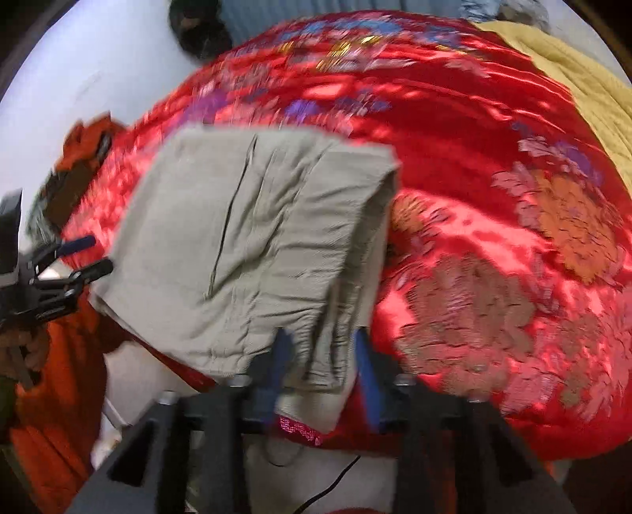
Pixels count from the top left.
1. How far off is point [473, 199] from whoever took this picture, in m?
About 0.155 meters from the camera.
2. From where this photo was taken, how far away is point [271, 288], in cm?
Roughly 12.8 centimeters.
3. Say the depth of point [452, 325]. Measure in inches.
The depth is 5.0 inches.
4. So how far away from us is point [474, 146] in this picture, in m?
I'd say 0.177 meters.
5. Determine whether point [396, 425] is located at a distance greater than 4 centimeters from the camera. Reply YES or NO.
YES.
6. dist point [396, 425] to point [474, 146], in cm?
approx 24.0 centimeters
